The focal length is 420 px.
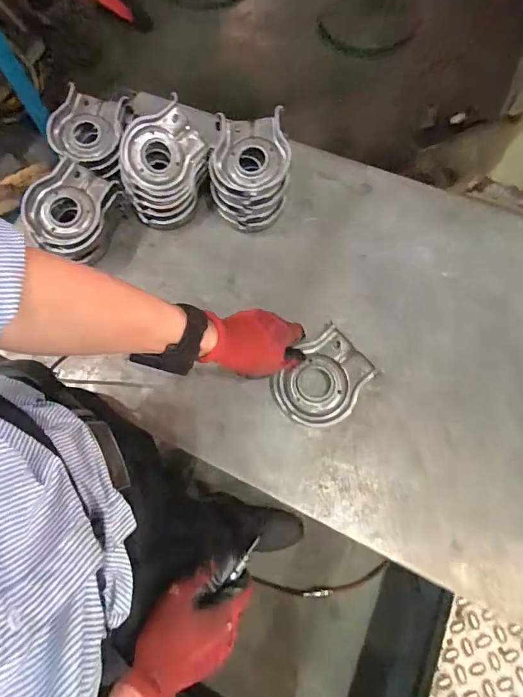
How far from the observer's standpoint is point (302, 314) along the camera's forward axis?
1.878 feet

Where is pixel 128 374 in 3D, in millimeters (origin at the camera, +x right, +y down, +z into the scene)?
(-178, 27, 552)

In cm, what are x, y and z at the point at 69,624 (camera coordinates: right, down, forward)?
(-12.2, 16.9, 27.9)

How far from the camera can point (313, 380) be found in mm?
539

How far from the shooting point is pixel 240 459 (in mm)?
524

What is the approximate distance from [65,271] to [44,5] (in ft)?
7.217

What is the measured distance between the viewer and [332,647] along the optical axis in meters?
1.177

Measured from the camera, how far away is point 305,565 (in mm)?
1188

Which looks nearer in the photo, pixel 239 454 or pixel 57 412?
pixel 57 412

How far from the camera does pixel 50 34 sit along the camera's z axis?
1766 millimetres

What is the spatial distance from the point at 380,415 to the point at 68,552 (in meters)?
0.382

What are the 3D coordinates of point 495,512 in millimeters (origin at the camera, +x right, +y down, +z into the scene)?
(266, 179, 519)

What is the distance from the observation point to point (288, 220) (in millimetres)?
614

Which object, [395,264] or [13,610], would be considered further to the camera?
[395,264]

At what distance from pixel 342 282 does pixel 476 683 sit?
81.0 centimetres

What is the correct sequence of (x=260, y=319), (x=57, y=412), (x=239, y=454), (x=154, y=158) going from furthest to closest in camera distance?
(x=154, y=158), (x=239, y=454), (x=260, y=319), (x=57, y=412)

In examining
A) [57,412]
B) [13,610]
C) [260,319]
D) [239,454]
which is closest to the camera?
[13,610]

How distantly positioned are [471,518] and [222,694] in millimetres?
996

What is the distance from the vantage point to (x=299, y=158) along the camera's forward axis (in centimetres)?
68.2

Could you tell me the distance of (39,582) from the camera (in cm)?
28.3

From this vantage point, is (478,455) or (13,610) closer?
(13,610)

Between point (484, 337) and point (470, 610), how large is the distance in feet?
2.026

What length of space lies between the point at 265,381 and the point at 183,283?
0.601 ft
